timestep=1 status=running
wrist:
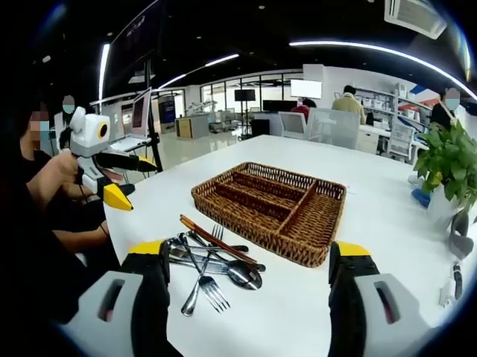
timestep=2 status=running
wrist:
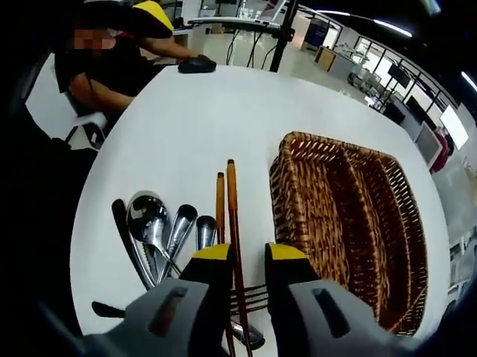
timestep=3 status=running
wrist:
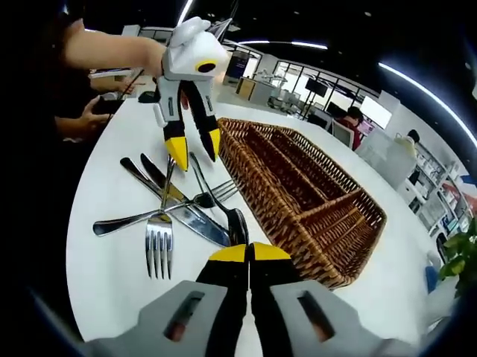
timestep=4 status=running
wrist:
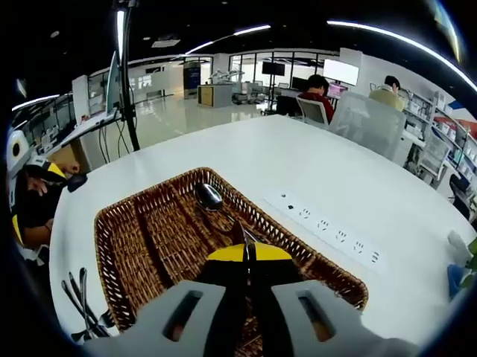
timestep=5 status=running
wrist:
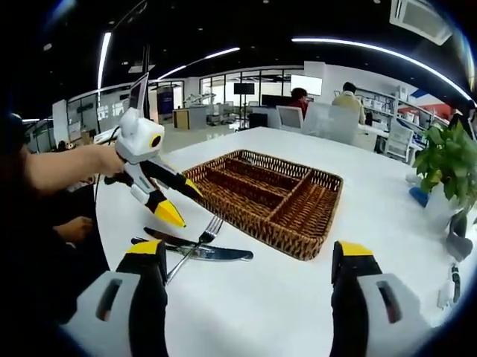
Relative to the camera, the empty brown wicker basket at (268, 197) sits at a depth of 0.3 metres.
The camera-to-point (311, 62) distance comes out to 3.9 metres.
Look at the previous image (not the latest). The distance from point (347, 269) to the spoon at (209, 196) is 0.3 metres.
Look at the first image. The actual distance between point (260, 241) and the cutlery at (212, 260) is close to 0.1 metres.
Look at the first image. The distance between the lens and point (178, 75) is 4.4 metres.
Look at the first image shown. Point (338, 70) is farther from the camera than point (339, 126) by 2.2 metres.
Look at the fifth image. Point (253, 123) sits 4.3 metres from the camera.
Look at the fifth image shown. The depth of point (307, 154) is 0.7 metres.
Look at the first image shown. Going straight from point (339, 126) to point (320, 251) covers 1.1 metres.
